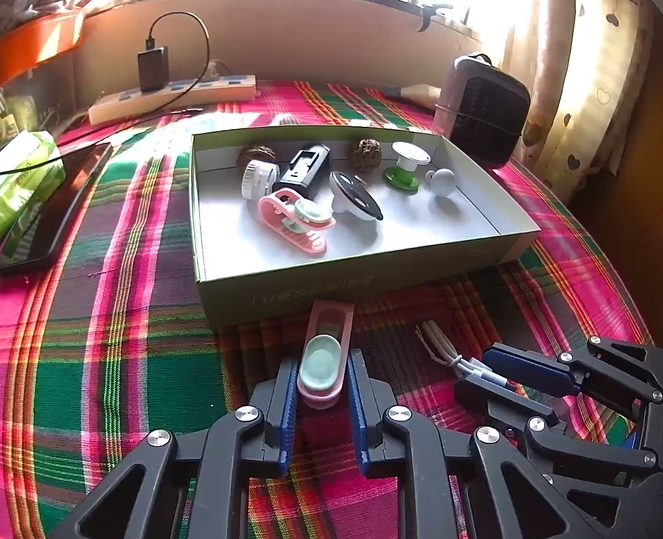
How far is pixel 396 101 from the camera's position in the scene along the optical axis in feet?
1.542

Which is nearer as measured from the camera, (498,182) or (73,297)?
(73,297)

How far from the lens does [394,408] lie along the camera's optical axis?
78mm

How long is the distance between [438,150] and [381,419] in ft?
0.920

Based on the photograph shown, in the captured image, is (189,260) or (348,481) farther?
(189,260)

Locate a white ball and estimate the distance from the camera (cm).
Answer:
[442, 183], 23.0 cm

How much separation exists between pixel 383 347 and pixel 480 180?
0.625 ft

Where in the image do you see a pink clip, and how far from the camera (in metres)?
(291,223), 0.172 metres

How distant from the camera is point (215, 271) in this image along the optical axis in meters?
0.149

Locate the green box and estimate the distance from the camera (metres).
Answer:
(360, 284), 0.140 metres

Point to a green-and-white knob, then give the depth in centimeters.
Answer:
(404, 166), 22.6 centimeters

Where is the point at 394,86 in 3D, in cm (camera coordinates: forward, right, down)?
(52.5, 13.7, -39.5)

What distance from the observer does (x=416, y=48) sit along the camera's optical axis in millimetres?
465

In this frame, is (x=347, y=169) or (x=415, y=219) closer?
(x=415, y=219)

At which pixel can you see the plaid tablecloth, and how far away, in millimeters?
[86,341], 107 millimeters

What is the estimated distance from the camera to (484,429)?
66mm

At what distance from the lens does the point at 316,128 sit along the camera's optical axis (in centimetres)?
21.6

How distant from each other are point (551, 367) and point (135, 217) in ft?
0.880

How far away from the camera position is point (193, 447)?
63mm

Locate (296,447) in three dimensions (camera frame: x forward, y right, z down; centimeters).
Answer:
(10.2, -1.4, 7.2)

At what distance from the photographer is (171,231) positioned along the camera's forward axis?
163 mm

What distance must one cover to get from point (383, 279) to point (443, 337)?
45 mm

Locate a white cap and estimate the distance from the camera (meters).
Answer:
[258,178], 0.174 meters
